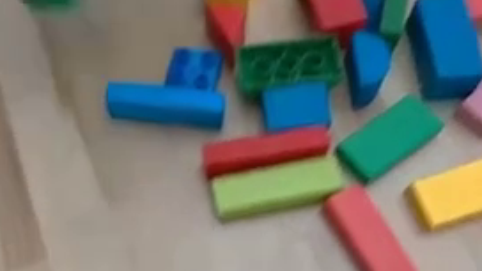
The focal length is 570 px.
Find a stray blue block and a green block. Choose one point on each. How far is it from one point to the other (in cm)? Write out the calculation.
Stray blue block: pixel (147, 103), depth ≈ 36.0 cm
Green block: pixel (399, 131), depth ≈ 34.7 cm
Difference across the image ≈ 15.5 cm
Depth difference = 36.0 - 34.7 = 1.3 cm
Distance = √(difference across the image² + depth difference²) = √(15.5² + 1.3²) = 15.6 cm
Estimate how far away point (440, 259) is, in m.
0.331
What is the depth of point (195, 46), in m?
0.399
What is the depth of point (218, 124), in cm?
36.4
